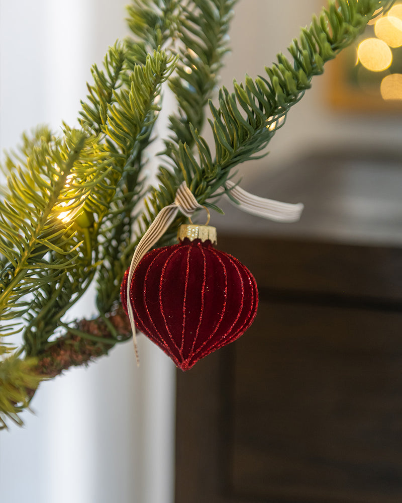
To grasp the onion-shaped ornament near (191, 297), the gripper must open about 7.4 centimeters.
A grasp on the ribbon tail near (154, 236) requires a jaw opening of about 0.8 centimeters.
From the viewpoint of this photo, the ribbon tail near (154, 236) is 43.8 centimeters away.
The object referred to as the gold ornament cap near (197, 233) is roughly 2.2 centimeters long.
